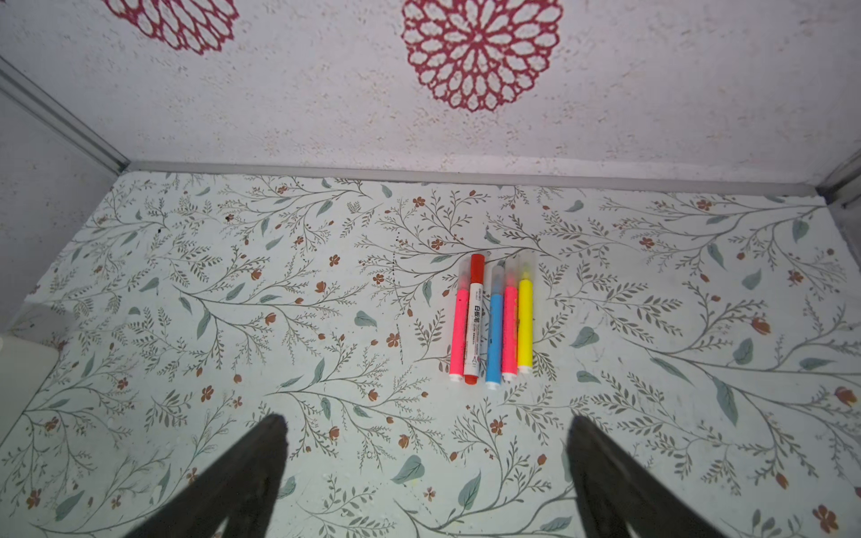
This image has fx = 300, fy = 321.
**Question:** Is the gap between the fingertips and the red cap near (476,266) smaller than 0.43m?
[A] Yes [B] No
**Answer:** A

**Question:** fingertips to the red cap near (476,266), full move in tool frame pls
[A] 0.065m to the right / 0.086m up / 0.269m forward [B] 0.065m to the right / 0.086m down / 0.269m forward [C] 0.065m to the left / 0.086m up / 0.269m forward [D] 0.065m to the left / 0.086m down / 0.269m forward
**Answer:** B

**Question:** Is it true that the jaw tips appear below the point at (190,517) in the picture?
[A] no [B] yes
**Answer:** A

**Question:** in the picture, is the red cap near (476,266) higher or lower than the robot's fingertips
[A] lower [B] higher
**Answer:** B

